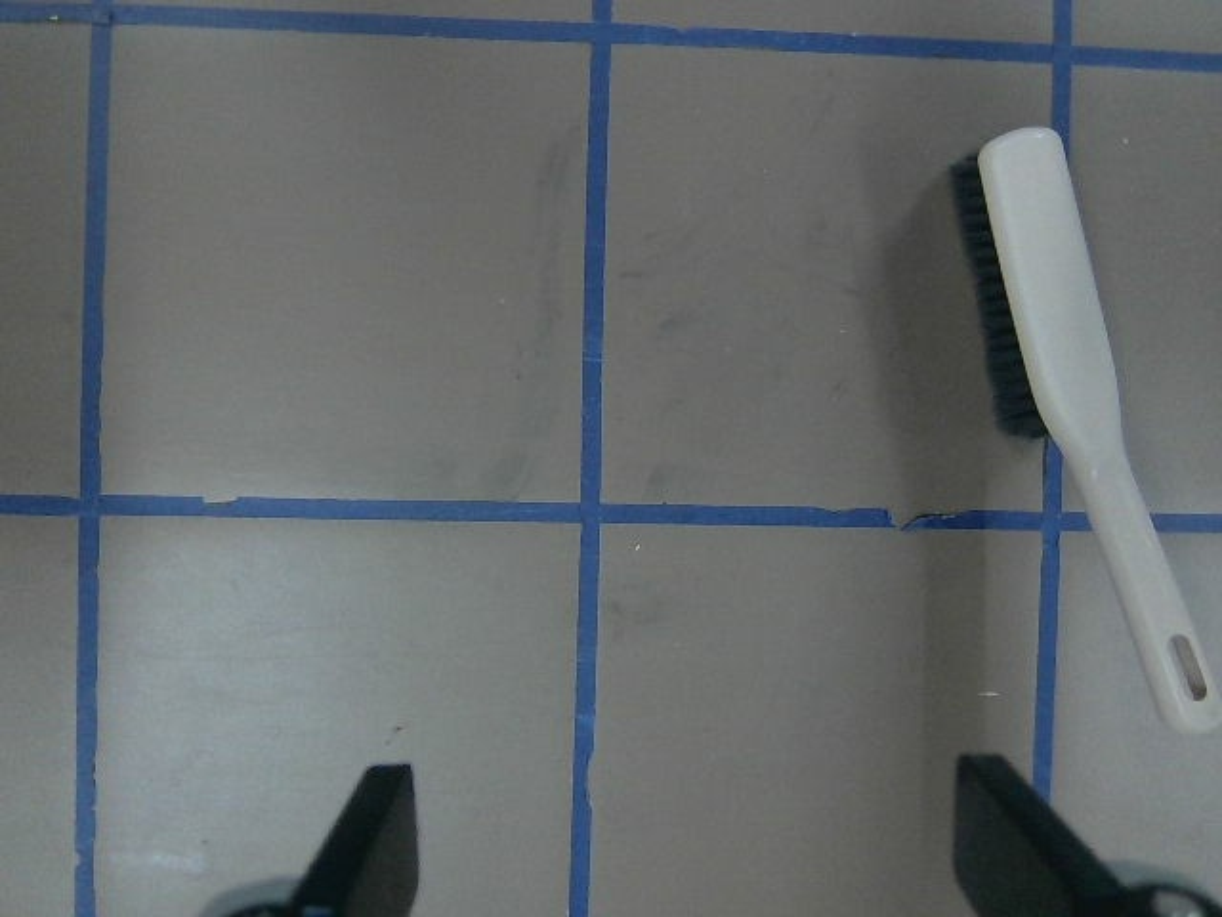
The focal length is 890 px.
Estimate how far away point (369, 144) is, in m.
0.427
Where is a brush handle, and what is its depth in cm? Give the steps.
Position in the image: (1177, 673)
Opposite edges: (1122, 603), (1176, 583)
Apparent span = √((1176 - 1122)² + (603 - 583)²) = 58 px
True span ≈ 2.4 cm
Depth = focal length · true span / apparent span = 890 · 2.4 / 58 = 36.8 cm
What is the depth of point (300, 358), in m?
0.429
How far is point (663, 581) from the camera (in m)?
0.443
